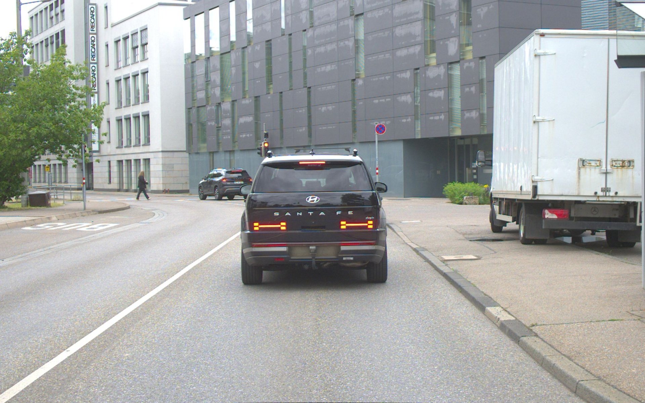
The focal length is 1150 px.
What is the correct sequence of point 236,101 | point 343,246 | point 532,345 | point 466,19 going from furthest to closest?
point 236,101 → point 466,19 → point 343,246 → point 532,345

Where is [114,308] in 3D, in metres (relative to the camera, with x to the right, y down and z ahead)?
(-2.31, 1.24, 12.90)

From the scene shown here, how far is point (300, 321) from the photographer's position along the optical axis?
11.5 metres

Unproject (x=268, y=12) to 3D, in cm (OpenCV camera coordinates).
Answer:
(-319, -1125, 7062)

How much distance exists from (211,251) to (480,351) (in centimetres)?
1245

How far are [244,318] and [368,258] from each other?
7.78 feet

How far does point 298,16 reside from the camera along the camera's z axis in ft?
217

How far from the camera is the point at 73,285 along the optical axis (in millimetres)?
15857

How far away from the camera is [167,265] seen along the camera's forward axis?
18593 mm

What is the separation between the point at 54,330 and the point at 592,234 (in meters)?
11.3

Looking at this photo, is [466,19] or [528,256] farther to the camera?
[466,19]

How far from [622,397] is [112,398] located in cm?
336

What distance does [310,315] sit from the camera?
12.1 meters

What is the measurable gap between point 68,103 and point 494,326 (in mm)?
36858

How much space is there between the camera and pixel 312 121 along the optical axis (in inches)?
2553

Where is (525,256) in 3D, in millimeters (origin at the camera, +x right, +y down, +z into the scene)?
(3155, 903, 17713)

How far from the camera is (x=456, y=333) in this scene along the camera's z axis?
10.6 metres

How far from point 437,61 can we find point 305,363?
44.3 m

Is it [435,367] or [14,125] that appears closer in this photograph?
[435,367]

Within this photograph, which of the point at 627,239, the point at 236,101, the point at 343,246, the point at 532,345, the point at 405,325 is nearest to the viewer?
the point at 532,345

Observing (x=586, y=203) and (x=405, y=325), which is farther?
(x=586, y=203)

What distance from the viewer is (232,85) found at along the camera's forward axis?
7681cm

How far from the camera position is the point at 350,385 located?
818 centimetres
